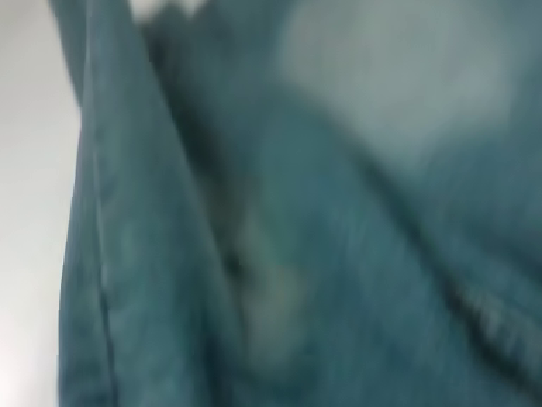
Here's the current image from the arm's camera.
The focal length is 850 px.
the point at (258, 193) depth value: 43 cm
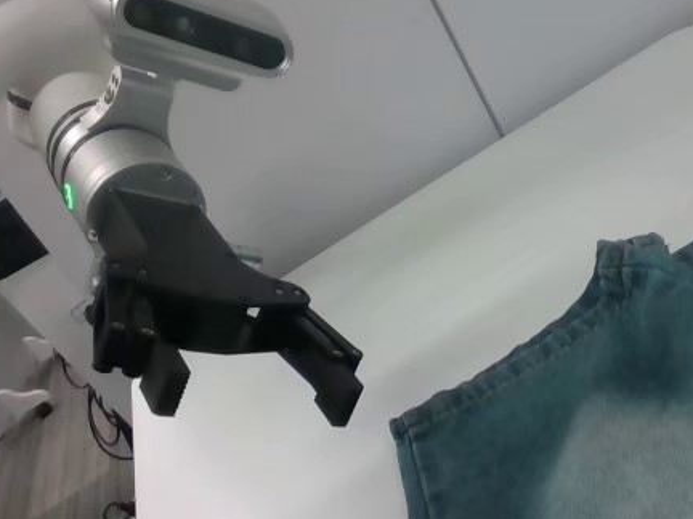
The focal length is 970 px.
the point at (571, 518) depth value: 42 cm
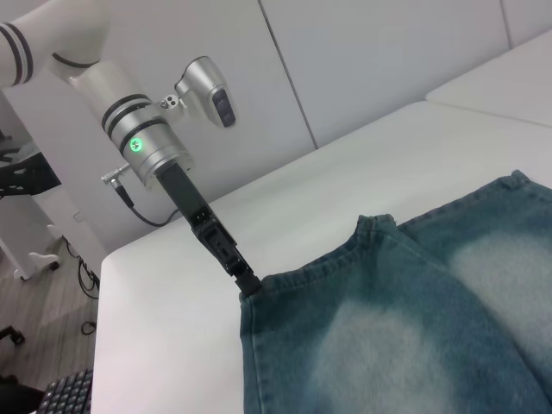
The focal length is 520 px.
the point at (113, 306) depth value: 68 cm
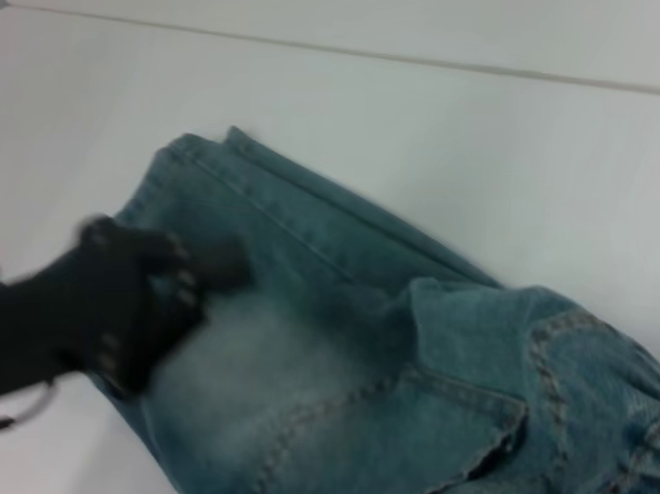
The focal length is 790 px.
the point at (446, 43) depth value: 50 cm
